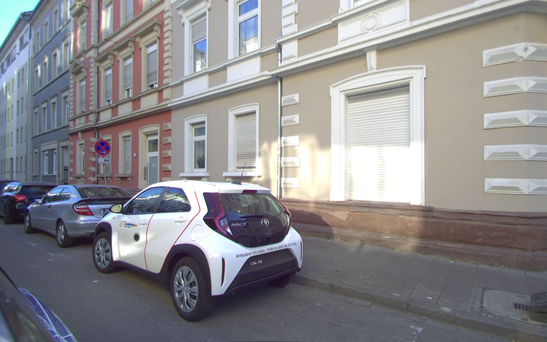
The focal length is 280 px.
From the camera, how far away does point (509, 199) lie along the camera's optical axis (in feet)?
15.3

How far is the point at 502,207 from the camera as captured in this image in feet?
15.5

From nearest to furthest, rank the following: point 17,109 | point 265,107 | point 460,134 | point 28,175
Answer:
point 460,134, point 265,107, point 28,175, point 17,109

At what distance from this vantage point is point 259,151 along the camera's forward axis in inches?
329

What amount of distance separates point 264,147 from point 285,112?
1262mm

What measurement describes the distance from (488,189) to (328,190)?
300 cm

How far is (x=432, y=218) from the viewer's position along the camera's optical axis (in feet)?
17.3

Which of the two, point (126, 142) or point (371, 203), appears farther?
point (126, 142)

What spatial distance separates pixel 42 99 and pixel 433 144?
28534mm

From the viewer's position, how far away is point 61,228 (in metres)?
6.34

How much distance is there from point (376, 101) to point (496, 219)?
10.2 feet

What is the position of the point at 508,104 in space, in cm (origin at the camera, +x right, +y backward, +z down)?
(396, -470, -105)

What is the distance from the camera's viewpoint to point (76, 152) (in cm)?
1737

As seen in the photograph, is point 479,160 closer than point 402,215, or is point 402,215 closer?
point 479,160

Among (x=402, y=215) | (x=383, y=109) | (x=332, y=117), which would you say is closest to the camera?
(x=402, y=215)

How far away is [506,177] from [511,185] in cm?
16

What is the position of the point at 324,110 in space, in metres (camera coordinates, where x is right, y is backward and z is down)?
(1.32, -6.83, -1.39)

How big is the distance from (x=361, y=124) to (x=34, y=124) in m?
28.9

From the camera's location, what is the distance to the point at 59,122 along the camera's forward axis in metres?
20.1

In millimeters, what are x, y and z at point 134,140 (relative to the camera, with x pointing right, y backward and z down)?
(-6274, -13178, -1311)

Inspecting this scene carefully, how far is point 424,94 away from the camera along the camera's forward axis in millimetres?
5468

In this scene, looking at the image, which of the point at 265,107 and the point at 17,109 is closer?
the point at 265,107

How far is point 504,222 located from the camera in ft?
15.1
